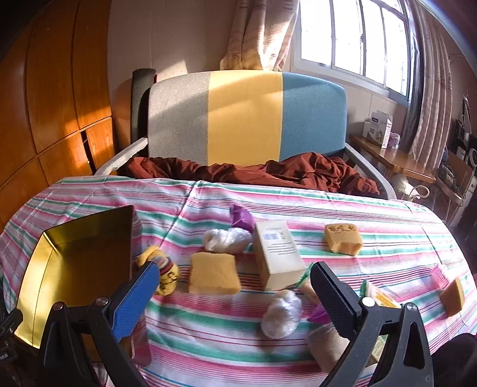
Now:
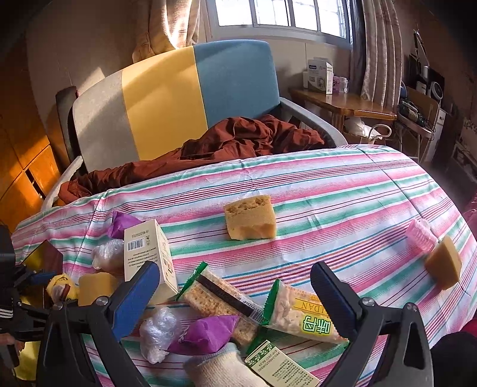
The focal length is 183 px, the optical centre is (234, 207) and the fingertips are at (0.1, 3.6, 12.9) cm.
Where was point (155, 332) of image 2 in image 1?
[290, 308]
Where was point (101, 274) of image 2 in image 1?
[224, 255]
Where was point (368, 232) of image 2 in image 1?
[408, 265]
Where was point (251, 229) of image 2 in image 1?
[347, 246]
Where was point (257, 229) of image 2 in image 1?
[350, 246]
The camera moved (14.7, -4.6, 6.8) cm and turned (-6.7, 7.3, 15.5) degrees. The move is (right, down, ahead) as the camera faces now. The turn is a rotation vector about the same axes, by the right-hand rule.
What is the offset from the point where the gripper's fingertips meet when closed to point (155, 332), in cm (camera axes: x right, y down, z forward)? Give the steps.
Same point in image 1: (290, 308)
Lens distortion: too large to triangulate
Depth ≈ 14.0 cm
Right of the camera ≈ -7.9 cm
Down from the camera ≈ 12.5 cm
Offset = (right, down, depth) - fingertips = (-7.9, 12.5, 14.0) - (0.1, 3.6, 12.9) = (-8.0, 8.9, 1.1) cm
Between the fingers? no
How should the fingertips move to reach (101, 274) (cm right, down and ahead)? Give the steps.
Same point in image 1: (224, 255)
Lens distortion: too large to triangulate
Depth ≈ 18.4 cm
Right of the camera ≈ -17.7 cm
Down from the camera ≈ 8.9 cm
Offset = (right, down, depth) - fingertips = (-17.7, 8.9, 18.4) - (0.1, 3.6, 12.9) = (-17.8, 5.3, 5.5) cm
Between the fingers? no
